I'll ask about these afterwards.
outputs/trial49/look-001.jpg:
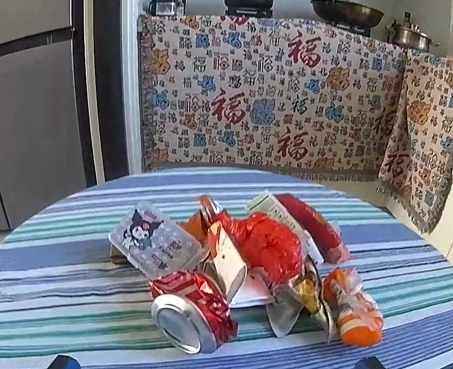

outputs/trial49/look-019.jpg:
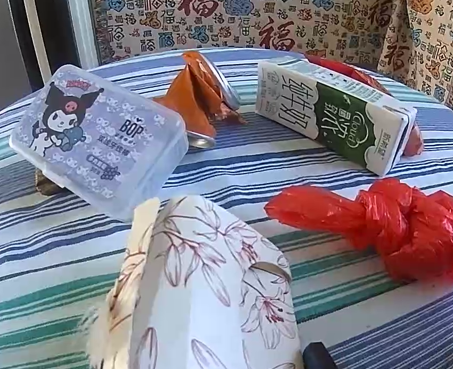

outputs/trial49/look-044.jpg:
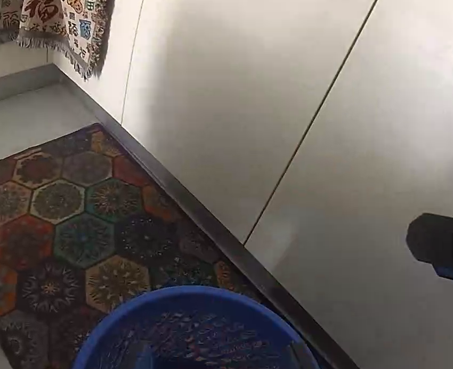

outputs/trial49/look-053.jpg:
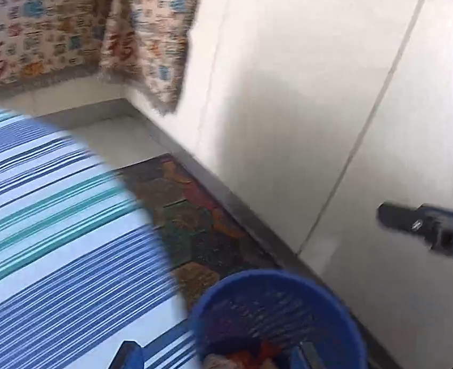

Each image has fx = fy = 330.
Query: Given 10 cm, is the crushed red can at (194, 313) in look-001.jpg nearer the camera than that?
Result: no
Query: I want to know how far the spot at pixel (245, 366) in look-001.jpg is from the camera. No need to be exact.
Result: The spot at pixel (245, 366) in look-001.jpg sits about 24 cm away.
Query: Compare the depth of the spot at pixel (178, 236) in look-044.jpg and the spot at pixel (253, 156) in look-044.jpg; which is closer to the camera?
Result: Should be the spot at pixel (253, 156) in look-044.jpg.
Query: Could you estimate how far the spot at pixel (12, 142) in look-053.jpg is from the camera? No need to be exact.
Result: It's 26 cm away.
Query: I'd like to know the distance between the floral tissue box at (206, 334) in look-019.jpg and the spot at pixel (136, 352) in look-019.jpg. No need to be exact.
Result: Straight line: 2 cm.
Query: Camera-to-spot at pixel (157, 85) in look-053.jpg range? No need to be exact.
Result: About 94 cm from the camera.
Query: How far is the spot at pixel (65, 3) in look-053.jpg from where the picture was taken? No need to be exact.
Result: Somewhere near 81 cm.
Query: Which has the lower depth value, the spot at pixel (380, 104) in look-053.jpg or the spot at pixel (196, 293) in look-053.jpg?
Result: The spot at pixel (380, 104) in look-053.jpg is nearer.
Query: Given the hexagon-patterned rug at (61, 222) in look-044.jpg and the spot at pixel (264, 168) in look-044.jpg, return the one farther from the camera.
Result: The hexagon-patterned rug at (61, 222) in look-044.jpg is deeper.
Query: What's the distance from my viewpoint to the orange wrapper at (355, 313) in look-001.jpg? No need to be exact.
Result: I'd say 27 cm.
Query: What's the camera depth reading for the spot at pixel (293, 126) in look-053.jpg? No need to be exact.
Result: 66 cm or so.
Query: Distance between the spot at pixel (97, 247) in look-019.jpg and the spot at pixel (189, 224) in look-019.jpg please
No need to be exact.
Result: Close to 7 cm.
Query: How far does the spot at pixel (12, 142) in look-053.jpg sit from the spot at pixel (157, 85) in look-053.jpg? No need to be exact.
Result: Around 73 cm.
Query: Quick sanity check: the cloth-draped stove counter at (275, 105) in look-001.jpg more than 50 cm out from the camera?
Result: yes
